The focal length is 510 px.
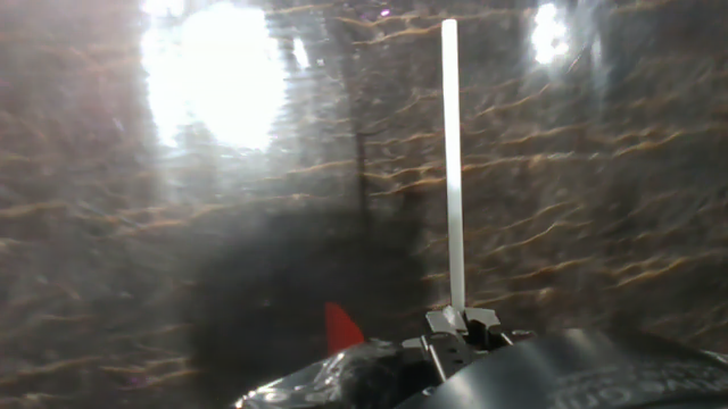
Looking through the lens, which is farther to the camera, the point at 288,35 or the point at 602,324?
the point at 602,324

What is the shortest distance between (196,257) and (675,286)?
0.541 m

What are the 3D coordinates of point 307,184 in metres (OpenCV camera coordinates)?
(-0.062, -0.023, 0.501)

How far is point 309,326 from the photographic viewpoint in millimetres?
519

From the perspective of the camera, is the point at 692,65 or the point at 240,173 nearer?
the point at 240,173

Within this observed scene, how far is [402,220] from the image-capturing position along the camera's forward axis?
1.730ft

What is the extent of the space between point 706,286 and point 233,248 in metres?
0.554

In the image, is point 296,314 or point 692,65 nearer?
point 296,314

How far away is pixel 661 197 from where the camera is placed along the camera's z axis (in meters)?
0.591

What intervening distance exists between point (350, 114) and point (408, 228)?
0.428 ft

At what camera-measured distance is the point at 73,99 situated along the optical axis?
44.7cm

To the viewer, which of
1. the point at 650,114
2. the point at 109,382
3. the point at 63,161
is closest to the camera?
the point at 63,161

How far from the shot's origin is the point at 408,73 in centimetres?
50.9

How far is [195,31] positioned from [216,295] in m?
0.245

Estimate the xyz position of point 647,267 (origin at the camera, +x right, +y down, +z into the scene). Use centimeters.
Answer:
(32.0, 6.9, 60.0)

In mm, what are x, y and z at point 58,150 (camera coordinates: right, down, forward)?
(-272, -50, 449)

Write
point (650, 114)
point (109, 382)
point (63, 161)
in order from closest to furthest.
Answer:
point (63, 161), point (109, 382), point (650, 114)

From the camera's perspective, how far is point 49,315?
463mm

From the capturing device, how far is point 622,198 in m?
0.581

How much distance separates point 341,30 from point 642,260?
425 millimetres

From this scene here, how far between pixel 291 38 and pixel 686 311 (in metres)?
0.551

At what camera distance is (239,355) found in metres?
0.507

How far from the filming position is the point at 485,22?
51.9cm
